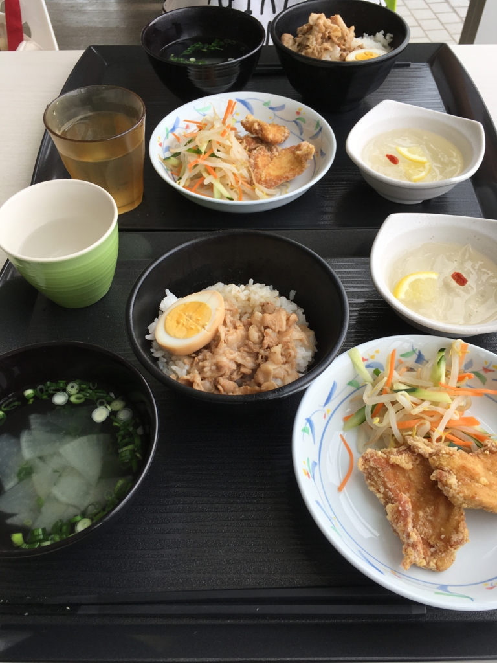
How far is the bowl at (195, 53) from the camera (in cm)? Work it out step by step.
Edges: (141, 41), (264, 41)
Physical size ≈ 13.2 cm
Apparent size = 264 - 141 = 123 px
Focal length ≈ 550 px
Distance = focal length × physical size / apparent size = 550 × 13.2 / 123 = 59.0 cm
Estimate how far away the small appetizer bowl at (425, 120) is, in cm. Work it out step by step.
Edges: (345, 148), (485, 148)
Physical size ≈ 12.7 cm
Apparent size = 485 - 345 = 140 px
Distance = focal length × physical size / apparent size = 550 × 12.7 / 140 = 49.9 cm
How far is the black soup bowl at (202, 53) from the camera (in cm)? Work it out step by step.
Edges: (140, 40), (264, 40)
Physical size ≈ 13.3 cm
Apparent size = 264 - 140 = 124 px
Distance = focal length × physical size / apparent size = 550 × 13.3 / 124 = 59.0 cm
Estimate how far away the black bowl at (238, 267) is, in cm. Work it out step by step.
Edges: (126, 316), (348, 316)
Physical size ≈ 15.0 cm
Apparent size = 348 - 126 = 222 px
Distance = focal length × physical size / apparent size = 550 × 15.0 / 222 = 37.2 cm
